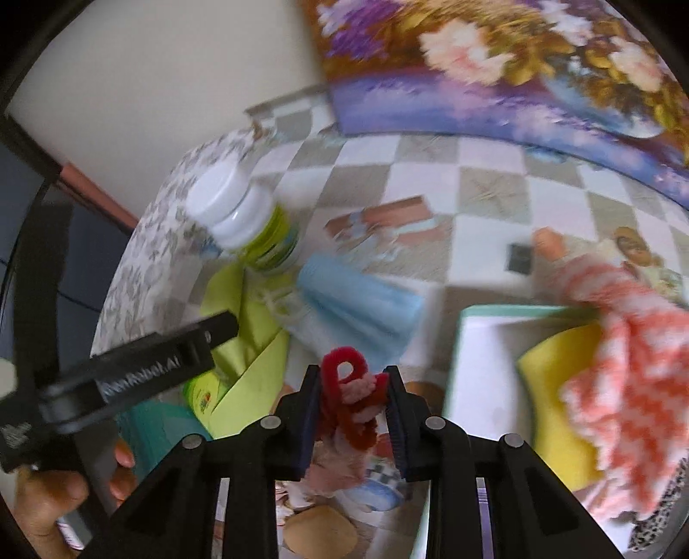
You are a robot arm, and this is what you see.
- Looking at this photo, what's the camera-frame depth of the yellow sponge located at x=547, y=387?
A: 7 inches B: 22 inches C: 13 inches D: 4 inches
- D
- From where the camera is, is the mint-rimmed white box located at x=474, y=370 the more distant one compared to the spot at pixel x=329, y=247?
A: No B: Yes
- A
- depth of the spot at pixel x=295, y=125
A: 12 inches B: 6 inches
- A
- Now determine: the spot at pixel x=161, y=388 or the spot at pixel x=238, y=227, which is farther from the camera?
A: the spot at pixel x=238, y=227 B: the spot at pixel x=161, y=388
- A
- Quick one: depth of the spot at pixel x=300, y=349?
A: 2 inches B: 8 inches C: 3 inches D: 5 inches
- B
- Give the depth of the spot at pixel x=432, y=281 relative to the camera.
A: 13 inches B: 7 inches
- B
